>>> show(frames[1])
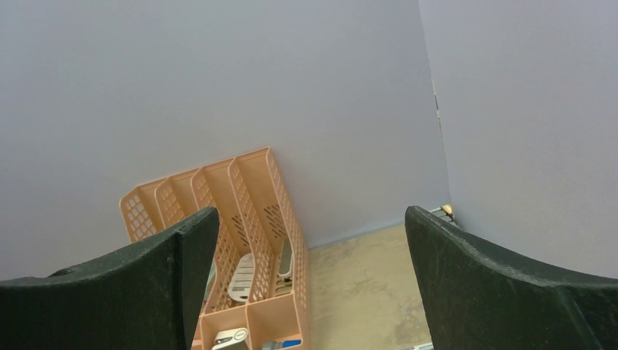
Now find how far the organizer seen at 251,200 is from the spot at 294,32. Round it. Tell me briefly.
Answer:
Close to 14 in.
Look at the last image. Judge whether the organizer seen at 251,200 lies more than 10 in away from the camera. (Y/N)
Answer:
Y
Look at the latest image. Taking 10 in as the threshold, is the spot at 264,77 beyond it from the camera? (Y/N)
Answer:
Y
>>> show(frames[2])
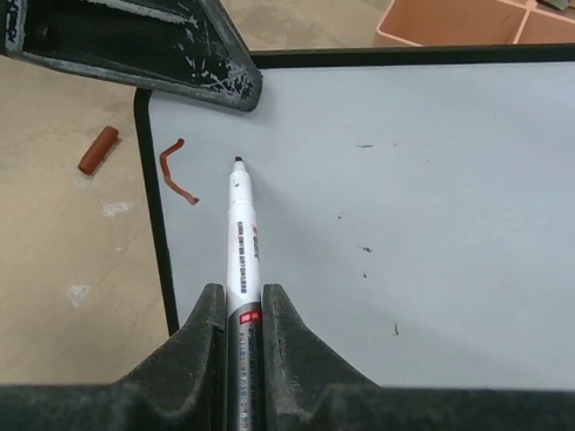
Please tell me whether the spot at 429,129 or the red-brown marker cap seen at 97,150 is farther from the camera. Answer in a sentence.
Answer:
The red-brown marker cap seen at 97,150 is the more distant one.
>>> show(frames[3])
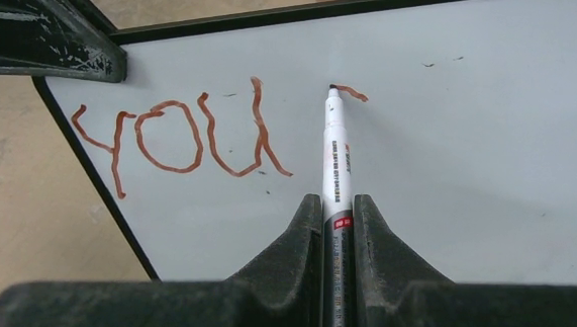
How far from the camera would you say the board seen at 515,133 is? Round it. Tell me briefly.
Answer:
Close to 8 in.
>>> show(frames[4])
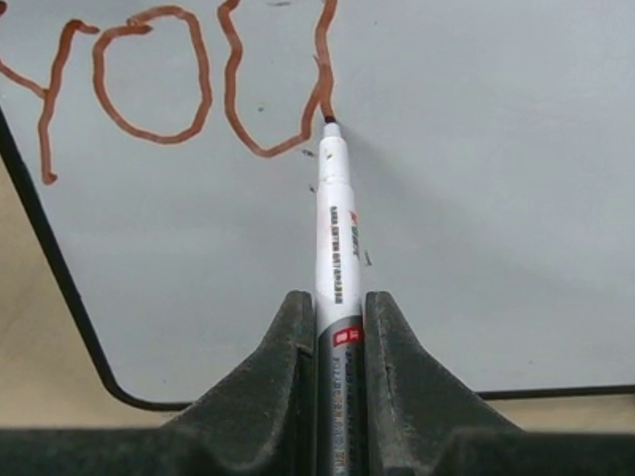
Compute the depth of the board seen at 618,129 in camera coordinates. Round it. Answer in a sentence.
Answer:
It's roughly 8 in from the lens.
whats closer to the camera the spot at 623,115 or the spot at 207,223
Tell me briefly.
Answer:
The spot at 623,115, by the look of it.
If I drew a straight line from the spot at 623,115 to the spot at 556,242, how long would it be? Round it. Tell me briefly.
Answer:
Just about 2 in.
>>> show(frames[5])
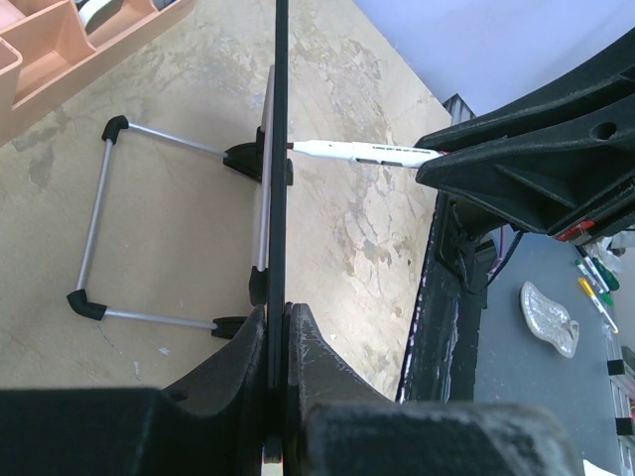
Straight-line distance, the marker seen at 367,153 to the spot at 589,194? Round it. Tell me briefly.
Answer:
Close to 4 in.
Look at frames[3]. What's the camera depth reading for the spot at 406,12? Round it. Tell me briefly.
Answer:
Estimated at 7 in.
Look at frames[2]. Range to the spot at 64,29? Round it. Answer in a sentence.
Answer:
That's 7 in.
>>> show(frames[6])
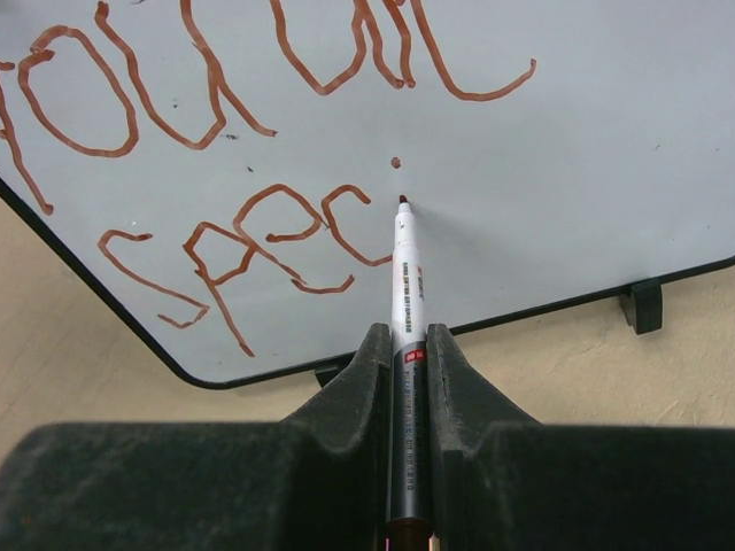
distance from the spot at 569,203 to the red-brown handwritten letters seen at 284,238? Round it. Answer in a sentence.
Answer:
That's roughly 5 in.
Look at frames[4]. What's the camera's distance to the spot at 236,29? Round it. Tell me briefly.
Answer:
Approximately 7 in.
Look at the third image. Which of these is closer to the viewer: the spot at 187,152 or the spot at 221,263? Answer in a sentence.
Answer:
The spot at 187,152 is in front.
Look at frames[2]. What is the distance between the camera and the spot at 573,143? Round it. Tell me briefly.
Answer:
About 8 in.
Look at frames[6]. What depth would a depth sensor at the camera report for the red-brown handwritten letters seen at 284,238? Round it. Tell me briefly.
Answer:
About 8 in.
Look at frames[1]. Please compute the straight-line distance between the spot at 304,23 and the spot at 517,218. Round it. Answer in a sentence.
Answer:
It comes to 20 in.
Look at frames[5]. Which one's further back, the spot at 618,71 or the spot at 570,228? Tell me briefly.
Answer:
Looks like the spot at 570,228.
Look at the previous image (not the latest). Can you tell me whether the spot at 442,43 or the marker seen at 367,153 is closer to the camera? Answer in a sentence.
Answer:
I'd say the marker seen at 367,153.
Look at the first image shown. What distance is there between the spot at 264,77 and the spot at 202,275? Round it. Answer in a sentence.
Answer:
The distance is about 23 in.
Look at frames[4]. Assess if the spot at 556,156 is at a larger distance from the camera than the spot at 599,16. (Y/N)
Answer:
Y
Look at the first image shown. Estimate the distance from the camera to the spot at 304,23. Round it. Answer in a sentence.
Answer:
I'd say 24 in.
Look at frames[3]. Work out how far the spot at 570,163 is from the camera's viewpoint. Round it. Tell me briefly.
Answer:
About 8 in.
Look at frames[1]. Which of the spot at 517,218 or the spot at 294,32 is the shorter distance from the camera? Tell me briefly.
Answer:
Going with the spot at 517,218.
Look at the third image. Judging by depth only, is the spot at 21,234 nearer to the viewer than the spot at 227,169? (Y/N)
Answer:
N
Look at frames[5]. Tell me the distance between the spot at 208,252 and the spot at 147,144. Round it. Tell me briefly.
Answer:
~4 in
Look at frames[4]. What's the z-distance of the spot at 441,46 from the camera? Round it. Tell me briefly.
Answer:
Maybe 7 in.
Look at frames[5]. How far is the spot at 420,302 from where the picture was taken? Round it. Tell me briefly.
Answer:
20 in, roughly.
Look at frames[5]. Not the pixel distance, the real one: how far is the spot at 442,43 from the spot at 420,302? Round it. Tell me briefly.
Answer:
roughly 19 in
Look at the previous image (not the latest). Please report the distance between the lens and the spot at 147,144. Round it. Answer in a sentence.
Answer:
It's roughly 14 in from the lens.
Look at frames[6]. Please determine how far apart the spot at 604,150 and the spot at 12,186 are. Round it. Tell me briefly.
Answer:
Estimated: 9 in.
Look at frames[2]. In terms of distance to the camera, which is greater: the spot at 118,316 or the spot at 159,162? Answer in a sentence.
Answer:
The spot at 118,316 is further.
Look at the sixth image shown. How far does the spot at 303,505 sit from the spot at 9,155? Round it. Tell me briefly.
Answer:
~8 in
